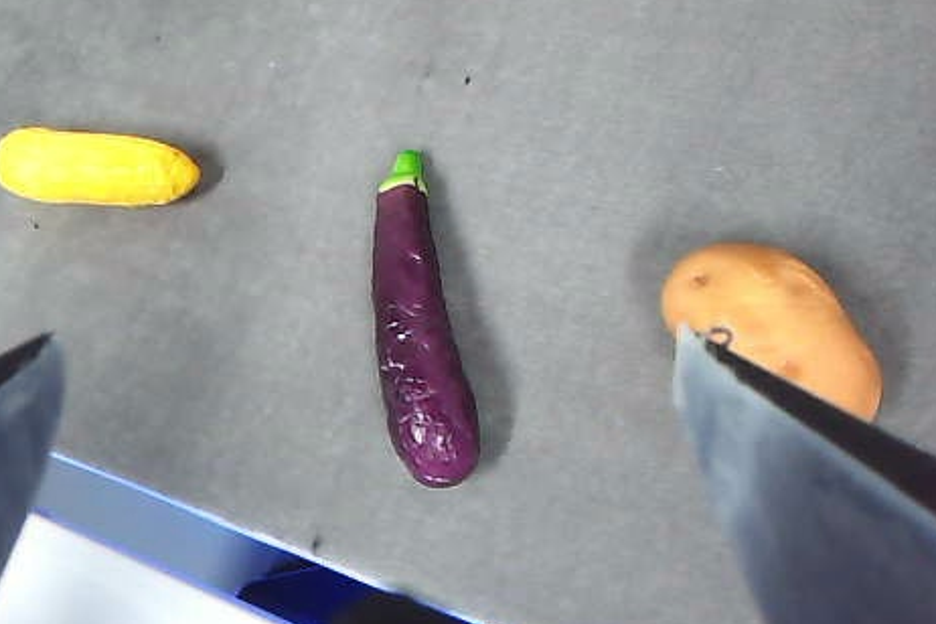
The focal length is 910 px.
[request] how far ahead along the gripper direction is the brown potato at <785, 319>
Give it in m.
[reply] about 0.189 m
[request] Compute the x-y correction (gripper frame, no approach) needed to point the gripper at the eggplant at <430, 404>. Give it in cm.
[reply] right by 2.2 cm and down by 16.1 cm
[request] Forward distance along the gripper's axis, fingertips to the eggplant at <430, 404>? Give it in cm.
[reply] about 21.7 cm
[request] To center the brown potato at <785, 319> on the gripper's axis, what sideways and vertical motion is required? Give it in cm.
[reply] right by 15.4 cm and down by 10.3 cm
